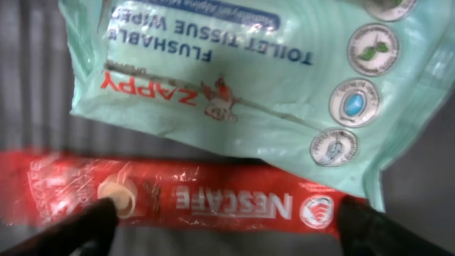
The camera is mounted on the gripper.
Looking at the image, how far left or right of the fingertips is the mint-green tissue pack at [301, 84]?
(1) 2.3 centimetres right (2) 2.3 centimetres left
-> 1
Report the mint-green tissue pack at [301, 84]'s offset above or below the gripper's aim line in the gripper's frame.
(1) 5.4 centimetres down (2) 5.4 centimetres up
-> 2
